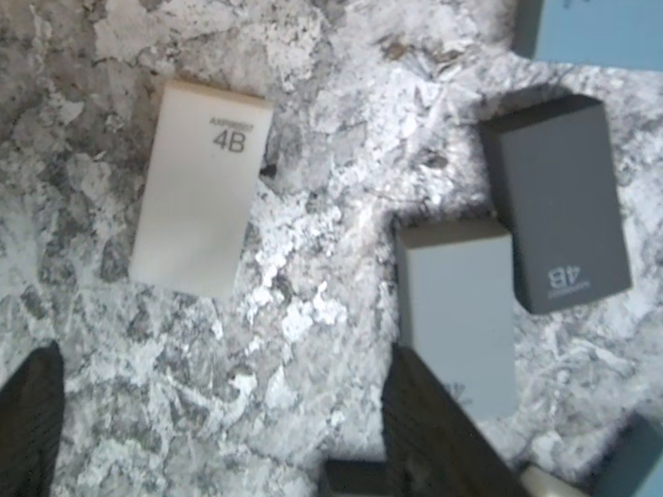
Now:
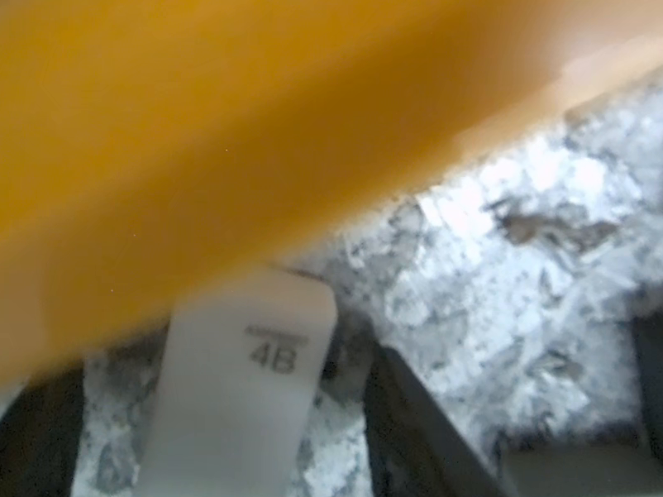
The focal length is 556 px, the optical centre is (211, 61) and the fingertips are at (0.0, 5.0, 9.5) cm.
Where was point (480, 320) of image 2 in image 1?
[376, 127]
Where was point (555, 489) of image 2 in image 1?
[429, 238]
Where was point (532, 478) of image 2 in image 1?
[415, 237]
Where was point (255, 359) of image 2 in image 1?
[216, 143]
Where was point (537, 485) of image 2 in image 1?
[417, 238]
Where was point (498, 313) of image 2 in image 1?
[387, 121]
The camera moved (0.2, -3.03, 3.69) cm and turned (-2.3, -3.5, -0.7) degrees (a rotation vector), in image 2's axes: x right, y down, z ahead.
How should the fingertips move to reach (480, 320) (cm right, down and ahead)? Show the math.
Same point in image 1: (376, 127)
Lens distortion: small
Without the rotation = (376, 127) rotated by (2.3, 3.5, 0.7) degrees = (412, 108)
Parallax in y = 108 - 320 = -212 px
Pixels from centre = 108 - 61 = 47 px
Depth = (focal length * move down - pixels from centre * move ahead) / parallax = (556 * (-3.03) - 47 * 3.69) / (-212) = (-1684.68 - 173.43) / (-212) = -1858.11 / (-212) = 8.8 cm
Right of the camera ≈ 4.2 cm
Down from the camera ≈ 3.8 cm
From the fingertips = (right, down, depth) - fingertips = (4.2, 3.8, 8.8) - (0.0, 5.0, 9.5) = (4.2, -1.2, -0.7) cm
Is that point where the fingertips would close? maybe
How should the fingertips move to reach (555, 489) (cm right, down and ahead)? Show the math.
Same point in image 1: (429, 238)
Lens distortion: small
Without the rotation = (429, 238) rotated by (2.3, 3.5, 0.7) degrees = (464, 221)
Parallax in y = 221 - 489 = -268 px
Pixels from centre = 221 - 61 = 160 px
Depth = (focal length * move down - pixels from centre * move ahead) / parallax = (556 * (-3.03) - 160 * 3.69) / (-268) = (-1684.68 - 590.4) / (-268) = -2275.08 / (-268) = 8.5 cm
Right of the camera ≈ 5.2 cm
Down from the camera ≈ 6.1 cm
From the fingertips = (right, down, depth) - fingertips = (5.2, 6.1, 8.5) - (0.0, 5.0, 9.5) = (5.2, 1.1, -1.0) cm
Is that point where the fingertips would close? no
